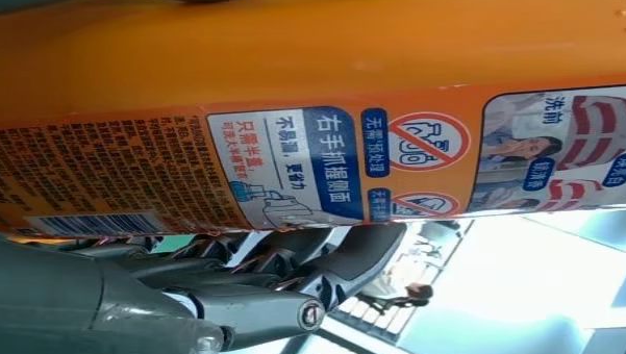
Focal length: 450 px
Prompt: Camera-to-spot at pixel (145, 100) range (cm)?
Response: Approximately 9.2 cm

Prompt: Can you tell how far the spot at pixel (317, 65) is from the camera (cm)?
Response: Approximately 9.0 cm

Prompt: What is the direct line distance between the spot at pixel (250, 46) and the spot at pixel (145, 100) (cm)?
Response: Approximately 2.5 cm

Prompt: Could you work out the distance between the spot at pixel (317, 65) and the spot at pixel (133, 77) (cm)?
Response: Approximately 3.9 cm

